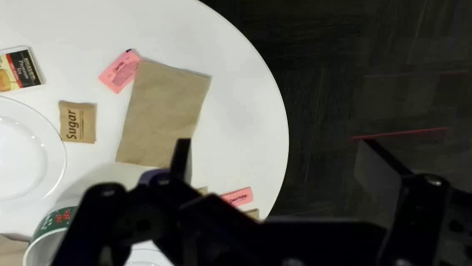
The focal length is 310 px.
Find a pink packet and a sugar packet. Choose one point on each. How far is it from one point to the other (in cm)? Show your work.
Pink packet: pixel (120, 72), depth ≈ 42.6 cm
Sugar packet: pixel (78, 123), depth ≈ 44.0 cm
Gap across the image ≈ 9.6 cm
Depth gap = 44.0 − 42.6 = 1.4 cm
Total distance = √(gap across the image² + depth gap²) = √(9.6² + 1.4²) = 9.7 cm
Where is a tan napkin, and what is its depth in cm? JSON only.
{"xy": [162, 110], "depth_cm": 46.0}
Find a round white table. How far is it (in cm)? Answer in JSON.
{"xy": [247, 102], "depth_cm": 49.2}
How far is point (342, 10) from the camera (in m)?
1.247
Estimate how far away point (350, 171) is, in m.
1.620
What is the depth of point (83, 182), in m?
0.481
